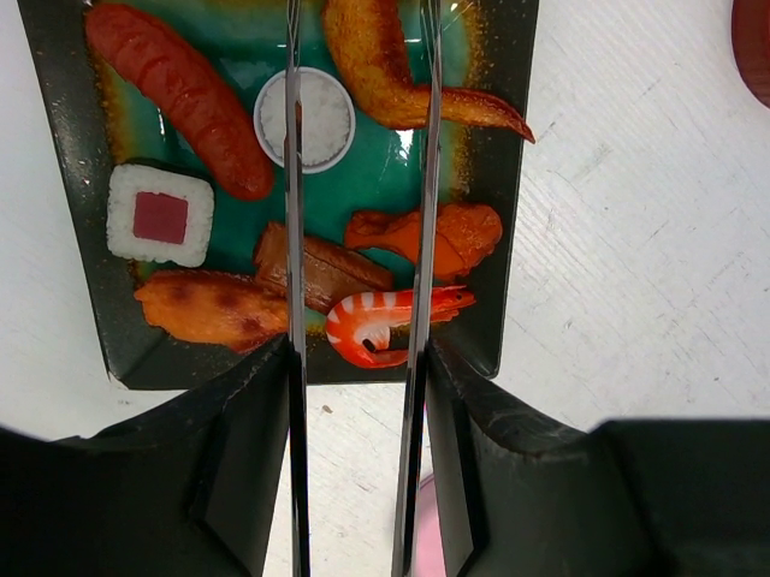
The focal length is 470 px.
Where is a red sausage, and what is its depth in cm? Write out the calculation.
Pixel: (140, 47)
Endpoints: (165, 115), (215, 69)
Apparent size = √((215 - 165)² + (115 - 69)²) = 68 px
Real size ≈ 2.7 cm
Depth = focal length × real size / apparent size = 470 × 2.7 / 68 = 18.7 cm
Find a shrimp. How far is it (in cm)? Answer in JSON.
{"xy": [362, 319], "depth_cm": 22.9}
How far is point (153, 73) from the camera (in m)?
0.183
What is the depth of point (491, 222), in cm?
21.0
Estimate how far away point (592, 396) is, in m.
0.299
